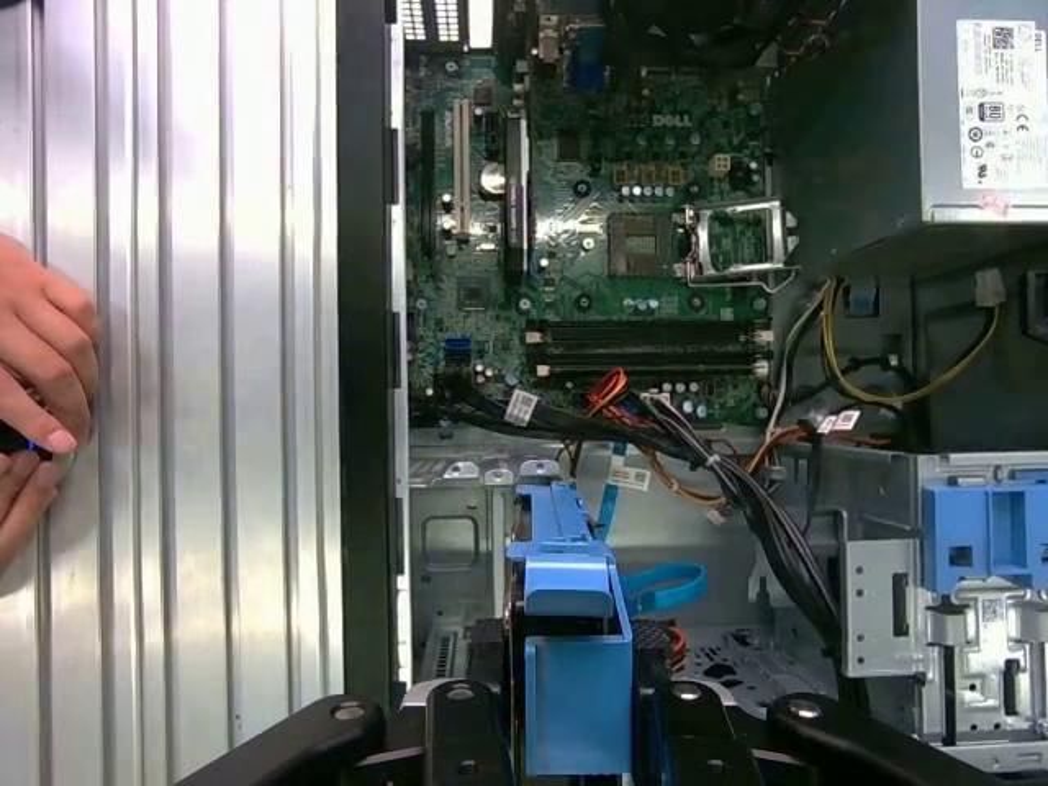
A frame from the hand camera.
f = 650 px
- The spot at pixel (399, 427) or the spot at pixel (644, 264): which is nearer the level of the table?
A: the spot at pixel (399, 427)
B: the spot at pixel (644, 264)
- B: the spot at pixel (644, 264)
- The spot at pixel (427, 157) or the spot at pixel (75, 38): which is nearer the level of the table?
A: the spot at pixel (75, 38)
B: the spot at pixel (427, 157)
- A: the spot at pixel (75, 38)
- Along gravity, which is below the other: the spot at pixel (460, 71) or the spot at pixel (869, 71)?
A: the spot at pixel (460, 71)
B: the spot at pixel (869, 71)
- A: the spot at pixel (460, 71)
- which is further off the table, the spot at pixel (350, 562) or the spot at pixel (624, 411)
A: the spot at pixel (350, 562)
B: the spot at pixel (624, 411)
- A: the spot at pixel (350, 562)
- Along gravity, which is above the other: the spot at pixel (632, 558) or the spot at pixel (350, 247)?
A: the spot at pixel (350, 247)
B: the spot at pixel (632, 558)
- A: the spot at pixel (350, 247)
